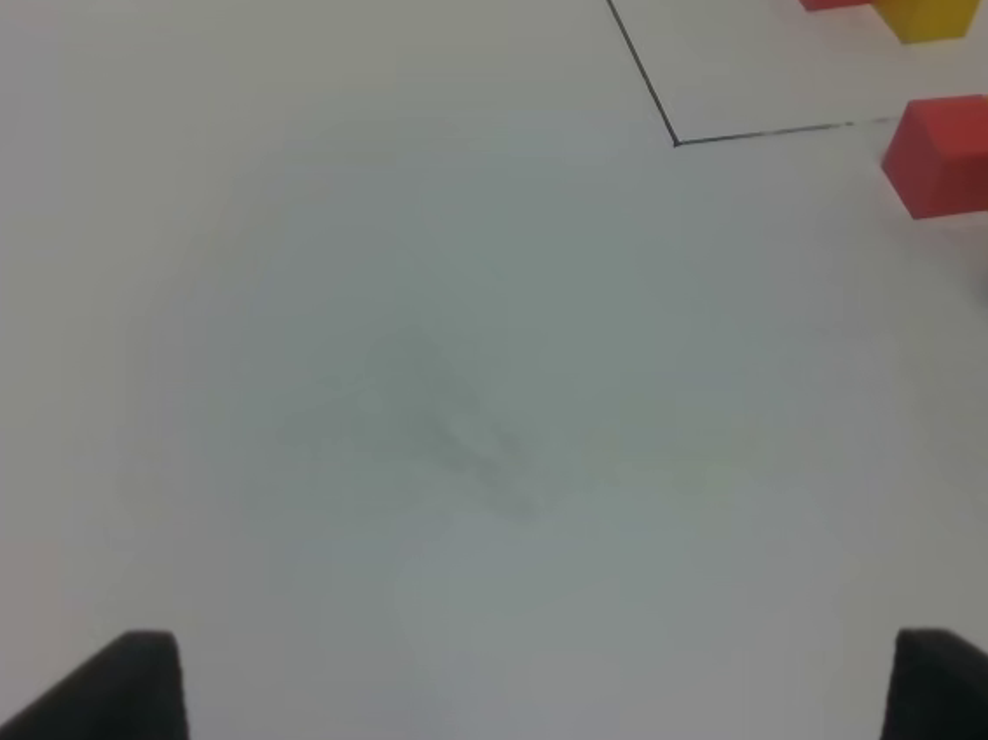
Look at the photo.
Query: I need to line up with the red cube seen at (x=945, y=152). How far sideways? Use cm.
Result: 17.0 cm to the right
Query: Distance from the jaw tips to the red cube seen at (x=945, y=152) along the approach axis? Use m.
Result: 0.331 m
